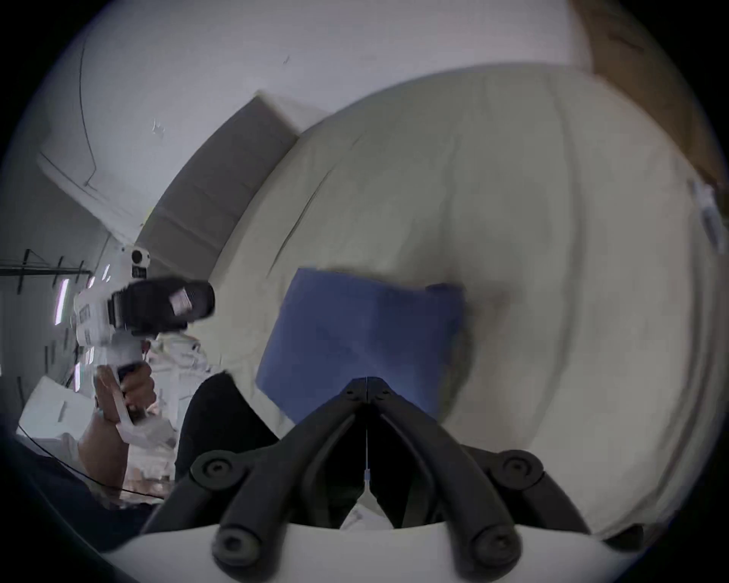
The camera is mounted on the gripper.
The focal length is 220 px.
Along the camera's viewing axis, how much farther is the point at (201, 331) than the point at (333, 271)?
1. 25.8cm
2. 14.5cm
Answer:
1
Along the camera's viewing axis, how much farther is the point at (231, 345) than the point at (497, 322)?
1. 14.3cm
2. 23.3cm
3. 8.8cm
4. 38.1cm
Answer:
2
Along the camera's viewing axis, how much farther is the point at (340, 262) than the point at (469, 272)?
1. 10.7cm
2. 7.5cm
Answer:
1
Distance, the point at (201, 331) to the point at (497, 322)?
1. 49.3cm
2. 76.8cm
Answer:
2
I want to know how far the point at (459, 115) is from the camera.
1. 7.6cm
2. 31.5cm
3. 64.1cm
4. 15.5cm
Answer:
2
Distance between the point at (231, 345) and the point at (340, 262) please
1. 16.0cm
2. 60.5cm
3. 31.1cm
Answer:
3
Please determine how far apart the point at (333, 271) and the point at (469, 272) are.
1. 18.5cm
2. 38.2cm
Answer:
1
